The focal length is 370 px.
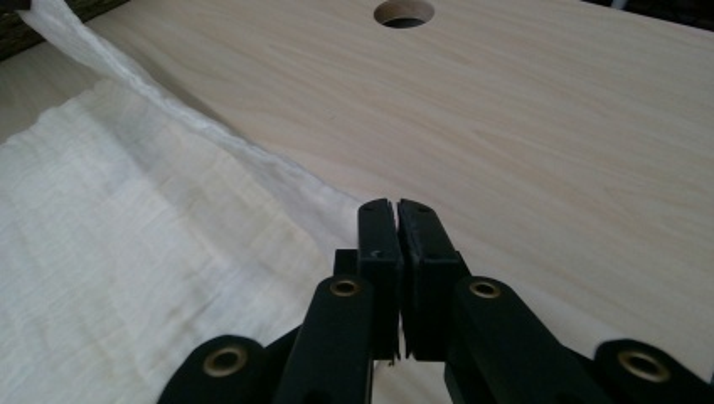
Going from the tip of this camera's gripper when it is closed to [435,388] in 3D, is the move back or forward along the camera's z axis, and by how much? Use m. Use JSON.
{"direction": "forward", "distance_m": 0.029}

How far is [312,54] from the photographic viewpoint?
10.85 inches

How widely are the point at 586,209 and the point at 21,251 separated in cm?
29.6

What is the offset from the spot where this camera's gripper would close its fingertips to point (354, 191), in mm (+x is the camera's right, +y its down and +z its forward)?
(-10, -12, 87)

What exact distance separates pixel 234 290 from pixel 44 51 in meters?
0.31

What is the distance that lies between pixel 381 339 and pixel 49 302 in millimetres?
186

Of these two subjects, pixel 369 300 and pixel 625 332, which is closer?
pixel 369 300

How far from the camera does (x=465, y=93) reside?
0.23 metres

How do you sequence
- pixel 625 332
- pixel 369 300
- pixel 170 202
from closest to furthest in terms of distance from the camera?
pixel 369 300 → pixel 625 332 → pixel 170 202

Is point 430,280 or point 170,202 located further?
point 170,202

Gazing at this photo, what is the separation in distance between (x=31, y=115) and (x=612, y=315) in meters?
0.38

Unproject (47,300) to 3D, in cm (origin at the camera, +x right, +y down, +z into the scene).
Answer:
(-15.2, 4.9, 17.9)

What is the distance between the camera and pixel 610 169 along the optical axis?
0.19m

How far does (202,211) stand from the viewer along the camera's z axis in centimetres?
20.1

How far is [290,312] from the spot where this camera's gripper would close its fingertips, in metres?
0.08

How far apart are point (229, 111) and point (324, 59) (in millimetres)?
80

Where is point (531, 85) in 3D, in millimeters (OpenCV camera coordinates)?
(112, -75, 233)

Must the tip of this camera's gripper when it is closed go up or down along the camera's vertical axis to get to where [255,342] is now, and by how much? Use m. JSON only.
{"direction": "down", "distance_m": 0.017}

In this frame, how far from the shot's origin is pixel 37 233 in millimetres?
203

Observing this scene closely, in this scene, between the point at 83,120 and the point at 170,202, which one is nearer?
the point at 170,202

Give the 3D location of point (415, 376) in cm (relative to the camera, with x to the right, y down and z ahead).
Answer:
(2.3, 6.9, 14.4)

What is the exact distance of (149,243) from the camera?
192 millimetres

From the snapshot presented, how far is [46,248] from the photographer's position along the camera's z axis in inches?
7.74

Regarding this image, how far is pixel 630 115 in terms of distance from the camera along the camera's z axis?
0.692 feet

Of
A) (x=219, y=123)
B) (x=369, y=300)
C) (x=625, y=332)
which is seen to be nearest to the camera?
(x=369, y=300)

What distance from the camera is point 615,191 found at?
183 millimetres

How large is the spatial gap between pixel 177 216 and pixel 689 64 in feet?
1.06
